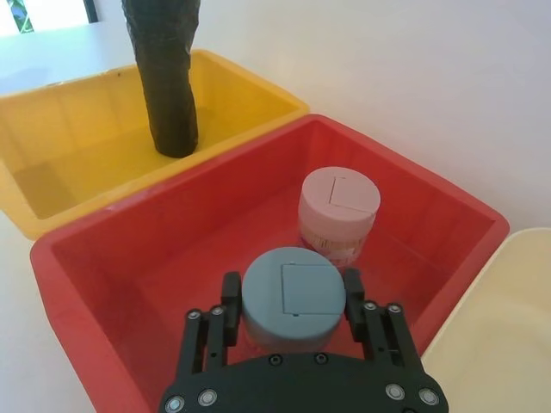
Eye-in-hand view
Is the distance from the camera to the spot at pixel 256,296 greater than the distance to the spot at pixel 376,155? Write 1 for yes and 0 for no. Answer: 0
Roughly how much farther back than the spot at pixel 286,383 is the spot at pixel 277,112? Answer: Approximately 24.5 cm.
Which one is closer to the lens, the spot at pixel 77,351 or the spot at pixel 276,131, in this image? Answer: The spot at pixel 77,351.
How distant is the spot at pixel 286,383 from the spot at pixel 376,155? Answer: Approximately 21.5 cm.
